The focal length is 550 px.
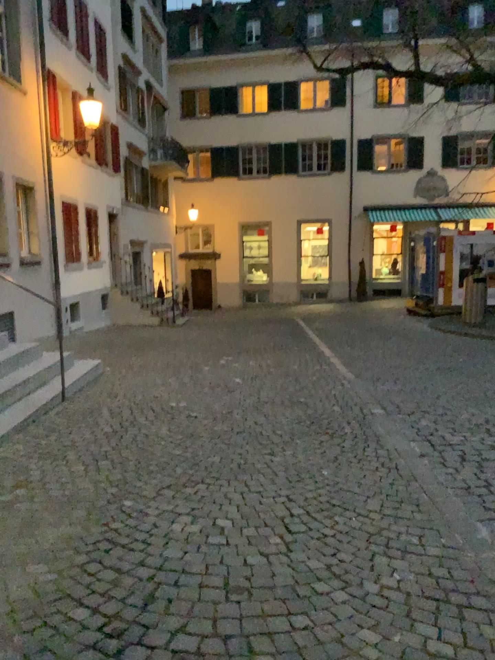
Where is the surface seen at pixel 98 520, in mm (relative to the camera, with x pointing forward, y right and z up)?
(3062, -828, -1104)

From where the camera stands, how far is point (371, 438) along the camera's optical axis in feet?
15.5

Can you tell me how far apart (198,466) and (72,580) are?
1.59m

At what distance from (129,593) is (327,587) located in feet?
2.92

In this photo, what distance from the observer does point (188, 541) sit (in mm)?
2855

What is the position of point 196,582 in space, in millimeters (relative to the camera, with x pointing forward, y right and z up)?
(2477, -228, -1172)

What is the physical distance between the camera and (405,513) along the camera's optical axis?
3.34 metres

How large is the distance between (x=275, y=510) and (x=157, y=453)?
50.6 inches

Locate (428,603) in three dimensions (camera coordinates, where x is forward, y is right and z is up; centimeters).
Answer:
(244, 81, -125)

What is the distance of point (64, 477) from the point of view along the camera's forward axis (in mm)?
3701

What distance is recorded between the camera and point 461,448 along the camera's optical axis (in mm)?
4422

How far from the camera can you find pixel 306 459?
4223 millimetres

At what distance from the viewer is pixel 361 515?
3.28m

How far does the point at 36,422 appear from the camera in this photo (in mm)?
4844

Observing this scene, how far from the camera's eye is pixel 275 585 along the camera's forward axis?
250cm
